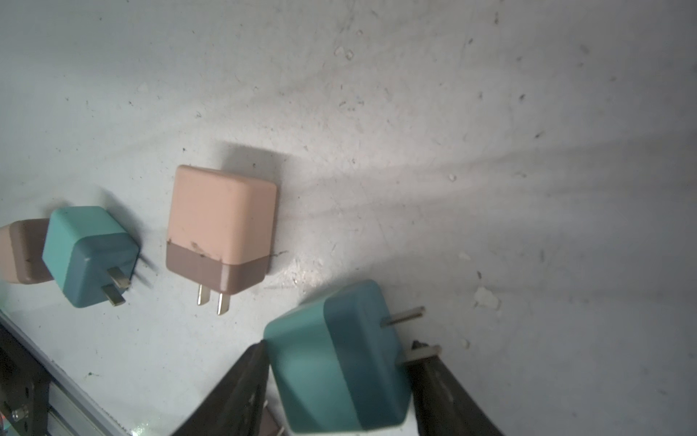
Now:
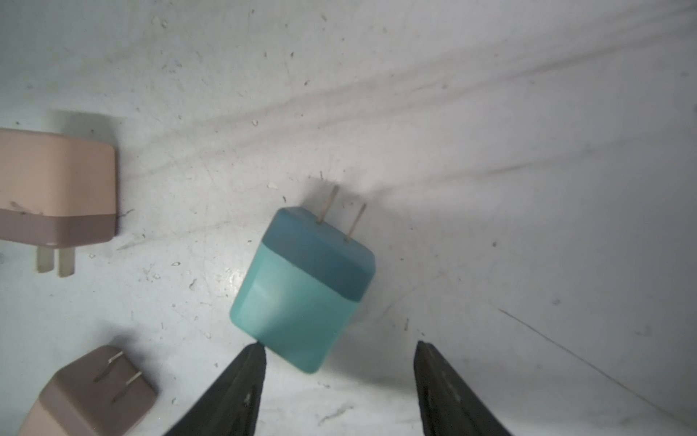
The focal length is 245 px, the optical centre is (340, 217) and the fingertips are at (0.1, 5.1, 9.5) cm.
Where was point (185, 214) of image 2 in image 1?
[345, 267]
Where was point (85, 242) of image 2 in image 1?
[247, 286]
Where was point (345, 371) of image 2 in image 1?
out of view
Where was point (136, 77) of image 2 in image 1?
[308, 112]
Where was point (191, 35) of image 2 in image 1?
[380, 69]
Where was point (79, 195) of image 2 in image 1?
[250, 241]
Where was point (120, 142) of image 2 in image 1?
[282, 181]
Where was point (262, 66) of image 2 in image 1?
[473, 109]
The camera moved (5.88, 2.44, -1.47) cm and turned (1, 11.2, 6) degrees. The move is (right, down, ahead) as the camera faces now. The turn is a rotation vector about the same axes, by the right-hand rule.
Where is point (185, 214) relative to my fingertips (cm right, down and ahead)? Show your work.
Same point in image 1: (345, 267)
Lens distortion: small
Corrected for the turn = (345, 267) rotated by (-1, -11.2, -6) degrees = (302, 274)
Shift in x = 302 - 185 = 117 px
Pixels from centre = 302 - 340 = -38 px
Depth = (focal length * move right - pixels from centre * move ahead) / shift = (245 * 5.88 - (-38) * (-1.47)) / 117 = (1440.6 - 55.86) / 117 = 1384.74 / 117 = 11.8 cm
Right of the camera = (x - centre x) * depth / focal length = (185 - 340) * 11.8 / 245 = -7.5 cm
Down from the camera = (y - centre y) * depth / focal length = (214 - 217) * 11.8 / 245 = -0.1 cm
From the fingertips = (right, down, depth) - fingertips = (-7.5, -0.1, 11.8) - (0.1, 5.1, 9.5) = (-7.6, -5.2, 2.3) cm
If I closed now, would that point be between the fingertips? no
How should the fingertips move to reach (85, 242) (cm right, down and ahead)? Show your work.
Same point in image 1: (247, 286)
Lens distortion: small
Corrected for the turn = (247, 286) rotated by (-1, -11.2, -6) degrees = (196, 311)
Shift in x = 196 - 85 = 111 px
Pixels from centre = 196 - 340 = -144 px
Depth = (focal length * move right - pixels from centre * move ahead) / shift = (245 * 5.88 - (-144) * (-1.47)) / 111 = (1440.6 - 211.68) / 111 = 1228.92 / 111 = 11.1 cm
Right of the camera = (x - centre x) * depth / focal length = (85 - 340) * 11.1 / 245 = -11.6 cm
Down from the camera = (y - centre y) * depth / focal length = (242 - 217) * 11.1 / 245 = 1.1 cm
From the fingertips = (right, down, depth) - fingertips = (-11.6, 1.1, 11.1) - (0.1, 5.1, 9.5) = (-11.7, -4.0, 1.6) cm
If I closed now, would that point be between the fingertips? no
